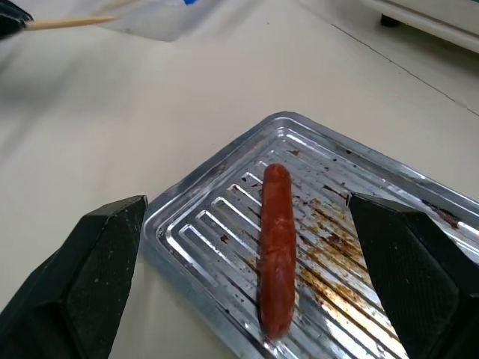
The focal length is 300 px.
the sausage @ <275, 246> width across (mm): 18
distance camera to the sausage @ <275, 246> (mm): 147
